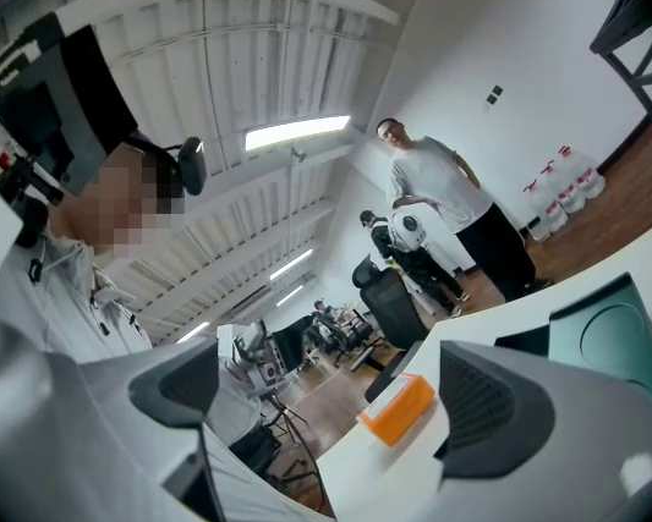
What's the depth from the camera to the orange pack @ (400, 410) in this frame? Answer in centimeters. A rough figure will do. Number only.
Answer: 32
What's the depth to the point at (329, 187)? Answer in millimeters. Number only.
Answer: 3668
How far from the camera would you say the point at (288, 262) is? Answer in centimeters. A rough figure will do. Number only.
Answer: 450
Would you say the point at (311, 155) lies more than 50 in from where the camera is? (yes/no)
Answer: yes
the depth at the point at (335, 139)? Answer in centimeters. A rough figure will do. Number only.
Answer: 254
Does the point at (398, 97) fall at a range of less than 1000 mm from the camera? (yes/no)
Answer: no
